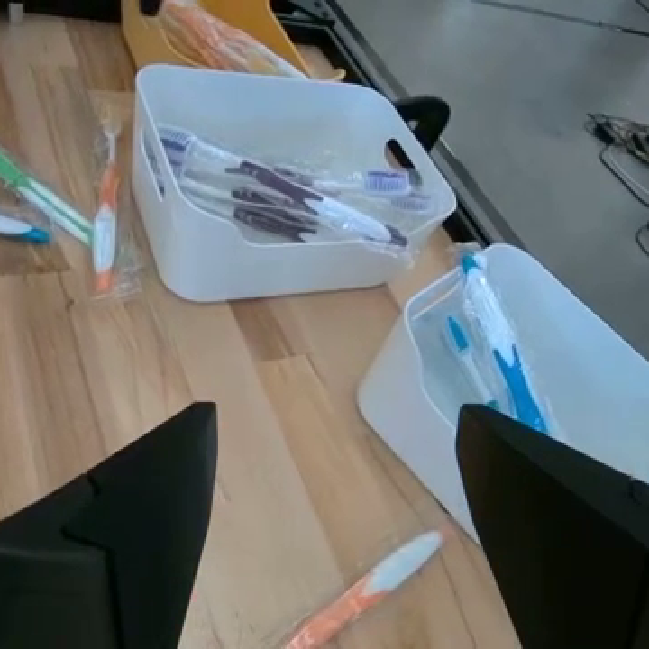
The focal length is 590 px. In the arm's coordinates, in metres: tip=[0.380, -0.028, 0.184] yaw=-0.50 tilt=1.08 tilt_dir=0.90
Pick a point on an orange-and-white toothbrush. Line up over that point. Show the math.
Orange-and-white toothbrush: pixel (413, 556)
Spot straight below the gripper: (162, 648)
Error right in the image ≈ 0.127 m
Error up in the image ≈ 0.053 m
Image right, in the arm's axes = (cos(yaw), sin(yaw)) = (cos(-0.50), sin(-0.50)) = (0.878, -0.479)
Image up, in the arm's axes = (-sin(yaw), cos(yaw)) = (0.479, 0.878)
Move = error right * image right + error up * image up = 0.127 * (0.878, -0.479) + 0.053 * (0.479, 0.878) = (0.137, -0.014) m
Target = tip + move = (0.380, -0.028) + (0.137, -0.014) = (0.517, -0.042) m
Length of the move = sqrt(0.137^2 + (-0.014)^2) = 0.138 m
Lined up before moving (within 0.02 m)? 0.138 >= 0.02, so no
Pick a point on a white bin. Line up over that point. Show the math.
White bin: pixel (289, 118)
Spot straight below the gripper: (162, 648)
Error right in the image ≈ 0.035 m
Error up in the image ≈ 0.338 m
Image right, in the arm's axes = (cos(yaw), sin(yaw)) = (cos(-0.50), sin(-0.50)) = (0.878, -0.479)
Image up, in the arm's axes = (-sin(yaw), cos(yaw)) = (0.479, 0.878)
Move = error right * image right + error up * image up = 0.035 * (0.878, -0.479) + 0.338 * (0.479, 0.878) = (0.193, 0.280) m
Target = tip + move = (0.380, -0.028) + (0.193, 0.280) = (0.573, 0.252) m
Length of the move = sqrt(0.193^2 + 0.280^2) = 0.340 m
Lined up before moving (within 0.02 m)? 0.340 >= 0.02, so no
